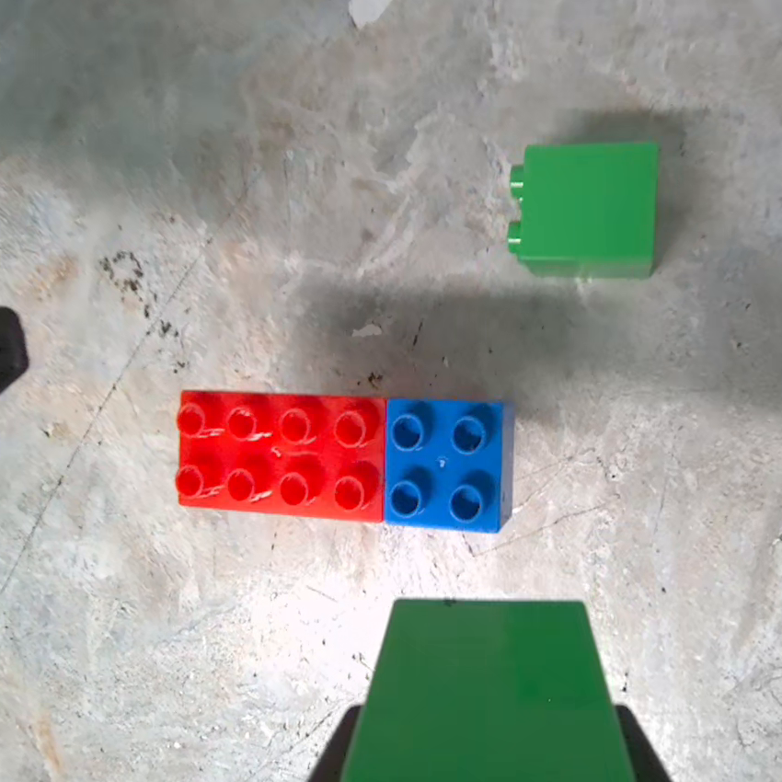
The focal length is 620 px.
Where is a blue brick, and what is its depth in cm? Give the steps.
Position in the image: (448, 442)
Endpoints: (385, 464), (511, 467)
Size in pixels = √((511 - 385)² + (467 - 464)²) = 126 px
Real size ≈ 3.3 cm
Depth = focal length × real size / size in pixels = 620 × 3.3 / 126 = 16.2 cm
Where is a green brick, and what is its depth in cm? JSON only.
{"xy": [485, 778], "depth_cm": 6.3}
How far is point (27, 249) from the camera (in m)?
0.263
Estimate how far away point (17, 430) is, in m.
0.263
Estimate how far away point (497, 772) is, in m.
0.064
